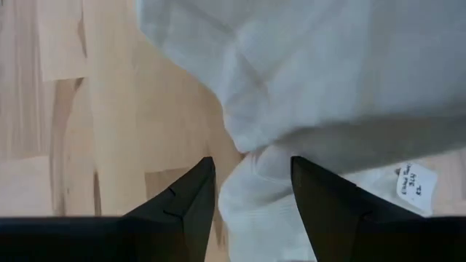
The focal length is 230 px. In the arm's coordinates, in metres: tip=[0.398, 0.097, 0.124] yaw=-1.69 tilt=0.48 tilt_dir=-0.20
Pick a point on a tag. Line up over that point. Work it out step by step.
Tag: pixel (416, 182)
Spot straight below the gripper: (236, 164)
Gap right in the picture ~ 0.196 m
Gap up in the picture ~ -0.020 m
Picture right, in the arm's axes = (cos(yaw), sin(yaw)) = (cos(-1.69), sin(-1.69)) = (-0.119, -0.993)
Picture up, in the arm's axes = (-sin(yaw), cos(yaw)) = (0.993, -0.119)
Move = gap right * picture right + gap up * picture up = 0.196 * (-0.119, -0.993) + (-0.020) * (0.993, -0.119) = (-0.043, -0.192) m
Target = tip + move = (0.398, 0.097) + (-0.043, -0.192) = (0.355, -0.095) m
Length of the move = sqrt((-0.043)**2 + (-0.192)**2) = 0.197 m
Lined up before the move (within 0.02 m)? 0.197 >= 0.02, so no
